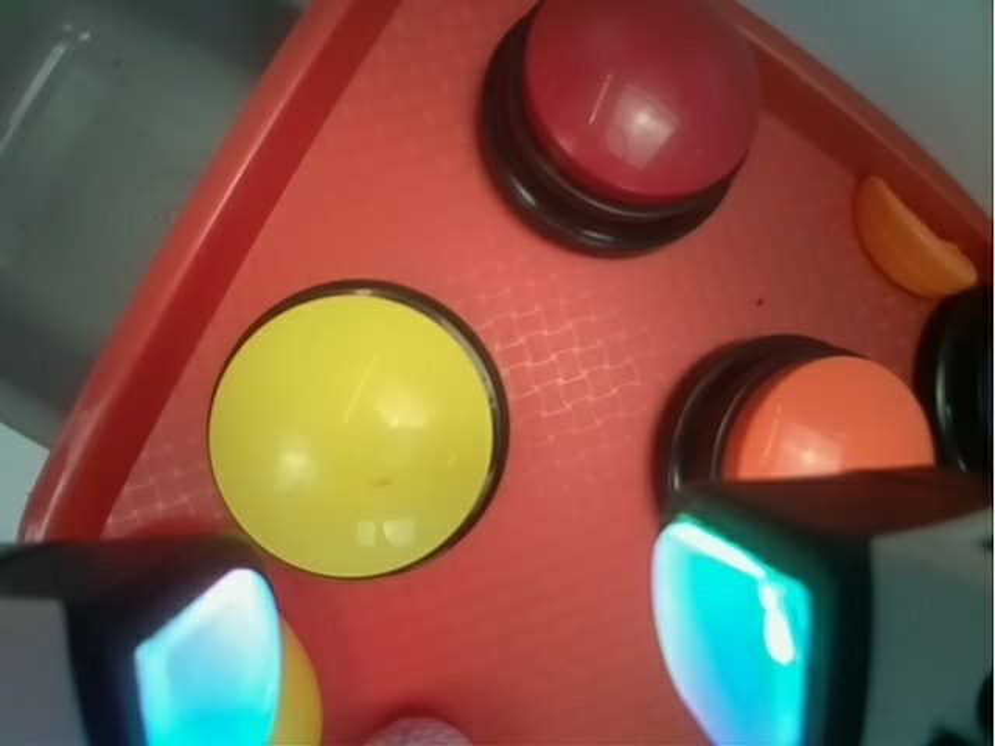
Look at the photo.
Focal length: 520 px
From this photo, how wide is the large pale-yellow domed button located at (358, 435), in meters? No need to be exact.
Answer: 0.08 m
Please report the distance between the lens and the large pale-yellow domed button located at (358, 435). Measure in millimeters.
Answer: Depth: 124 mm.
